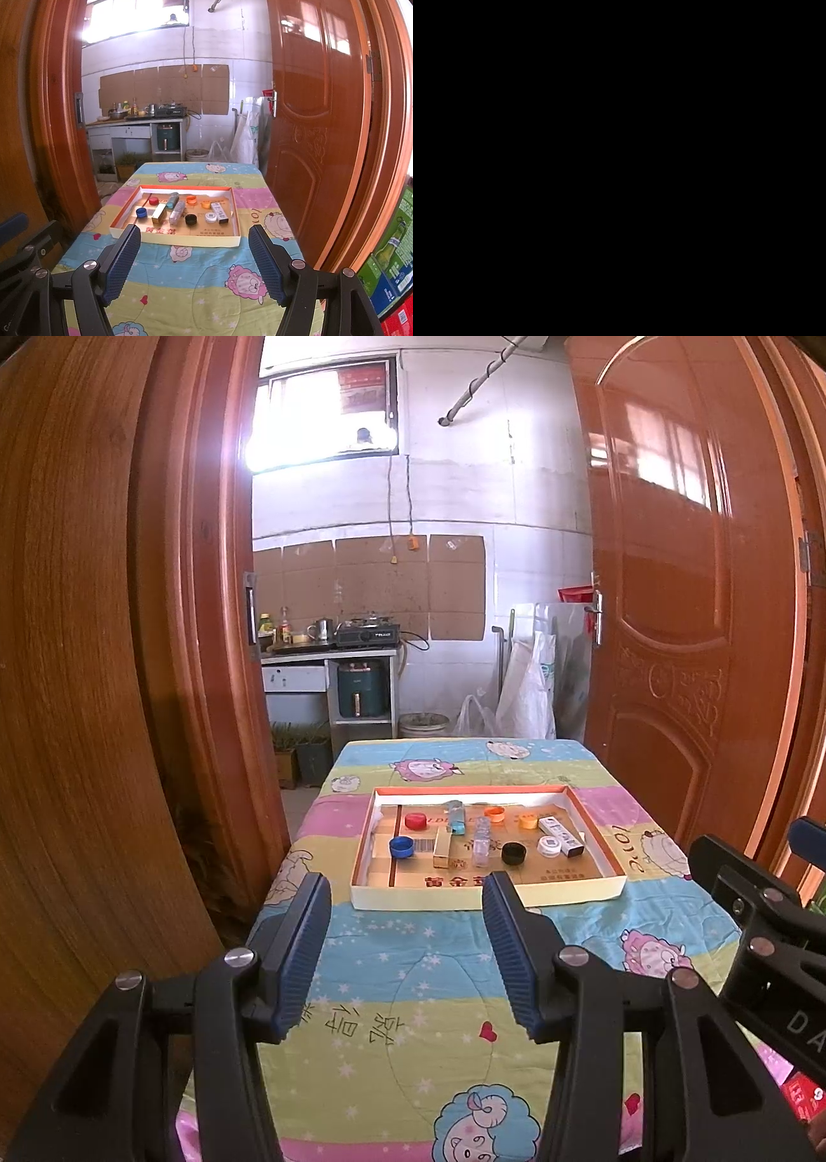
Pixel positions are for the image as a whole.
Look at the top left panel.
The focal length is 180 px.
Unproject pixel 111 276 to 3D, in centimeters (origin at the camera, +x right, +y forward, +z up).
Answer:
(-4.4, 6.7, -5.1)

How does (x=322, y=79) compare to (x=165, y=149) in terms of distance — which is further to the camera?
(x=165, y=149)

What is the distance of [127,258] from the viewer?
0.089 meters

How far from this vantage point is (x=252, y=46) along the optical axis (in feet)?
6.411

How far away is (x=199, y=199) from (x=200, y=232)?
0.152m

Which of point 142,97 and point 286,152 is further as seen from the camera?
point 142,97

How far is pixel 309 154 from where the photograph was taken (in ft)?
2.442

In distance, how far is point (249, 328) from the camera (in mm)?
195

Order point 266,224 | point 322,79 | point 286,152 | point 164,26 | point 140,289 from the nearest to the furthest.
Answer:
point 140,289
point 266,224
point 322,79
point 286,152
point 164,26

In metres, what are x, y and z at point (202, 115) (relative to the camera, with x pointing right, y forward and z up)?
(-0.049, 2.277, 0.665)

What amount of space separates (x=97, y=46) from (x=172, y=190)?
2742mm

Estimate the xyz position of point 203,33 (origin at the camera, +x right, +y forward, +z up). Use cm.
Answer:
(-1.5, 192.2, 172.7)

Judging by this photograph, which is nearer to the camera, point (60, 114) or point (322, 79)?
point (60, 114)

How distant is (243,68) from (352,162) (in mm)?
2027

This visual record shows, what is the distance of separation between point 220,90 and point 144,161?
1275mm

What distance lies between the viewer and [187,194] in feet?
1.897

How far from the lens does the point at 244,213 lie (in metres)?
0.497

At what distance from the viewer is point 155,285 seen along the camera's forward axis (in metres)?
0.274

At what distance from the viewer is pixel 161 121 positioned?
1.799m

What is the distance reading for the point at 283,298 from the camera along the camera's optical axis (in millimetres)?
60

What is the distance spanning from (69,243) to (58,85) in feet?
1.274

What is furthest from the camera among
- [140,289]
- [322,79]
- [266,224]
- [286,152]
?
[286,152]

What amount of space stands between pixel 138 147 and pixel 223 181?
5.901 feet
